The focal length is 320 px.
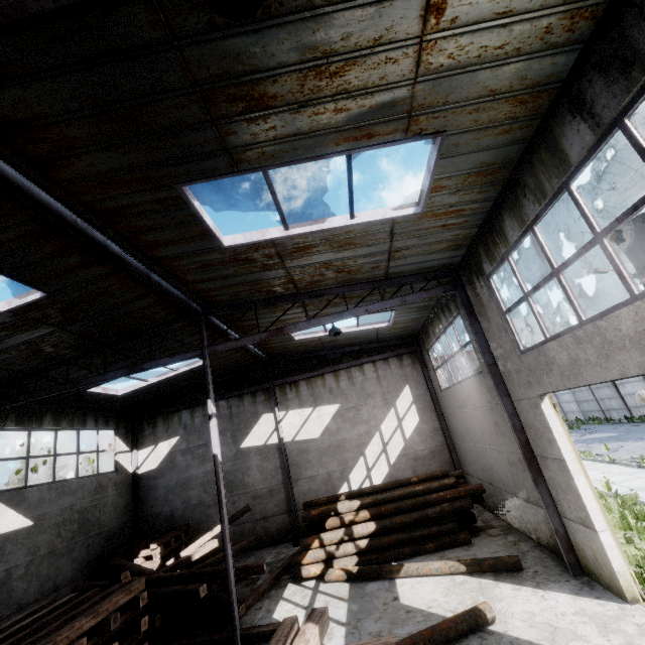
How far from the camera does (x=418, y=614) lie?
7.20m

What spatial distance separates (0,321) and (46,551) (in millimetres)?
9364

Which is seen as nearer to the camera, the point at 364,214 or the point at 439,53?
the point at 439,53

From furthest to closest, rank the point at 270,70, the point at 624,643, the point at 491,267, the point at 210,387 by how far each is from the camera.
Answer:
the point at 210,387 → the point at 491,267 → the point at 624,643 → the point at 270,70

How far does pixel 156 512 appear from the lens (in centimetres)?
1603

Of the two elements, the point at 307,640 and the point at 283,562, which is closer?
the point at 307,640

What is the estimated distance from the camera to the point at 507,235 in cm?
673

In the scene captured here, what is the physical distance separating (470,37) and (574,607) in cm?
971

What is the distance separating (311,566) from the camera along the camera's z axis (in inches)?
405

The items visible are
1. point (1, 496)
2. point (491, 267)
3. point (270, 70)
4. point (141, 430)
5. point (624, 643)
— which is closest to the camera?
point (270, 70)

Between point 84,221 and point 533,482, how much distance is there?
37.0 feet

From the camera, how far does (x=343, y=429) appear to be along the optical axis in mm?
16172

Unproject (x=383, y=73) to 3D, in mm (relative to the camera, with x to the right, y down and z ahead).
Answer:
(776, -3175, 4105)

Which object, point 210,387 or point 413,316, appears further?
point 413,316

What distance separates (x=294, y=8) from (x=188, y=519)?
1895 centimetres

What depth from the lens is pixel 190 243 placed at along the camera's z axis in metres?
6.98

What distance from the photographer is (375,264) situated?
29.3ft

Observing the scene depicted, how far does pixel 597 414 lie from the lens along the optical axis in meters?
29.2

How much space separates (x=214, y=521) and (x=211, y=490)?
1.39 metres

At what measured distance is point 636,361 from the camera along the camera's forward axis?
4500 mm

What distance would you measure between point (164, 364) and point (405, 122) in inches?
354

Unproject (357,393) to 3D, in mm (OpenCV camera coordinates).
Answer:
(1794, 3666, 16641)

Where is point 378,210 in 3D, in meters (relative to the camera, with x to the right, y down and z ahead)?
(1.21, -2.43, 6.98)
